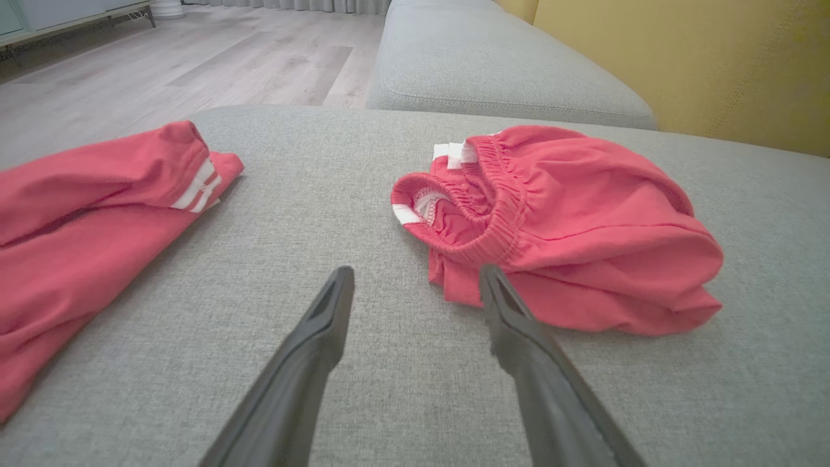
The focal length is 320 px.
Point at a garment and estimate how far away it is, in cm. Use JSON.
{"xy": [540, 202], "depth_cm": 16.5}
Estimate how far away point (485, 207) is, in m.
0.191
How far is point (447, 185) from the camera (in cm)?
19.2
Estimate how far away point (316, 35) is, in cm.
224.3
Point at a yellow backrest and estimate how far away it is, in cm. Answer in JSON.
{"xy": [722, 60], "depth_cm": 50.7}
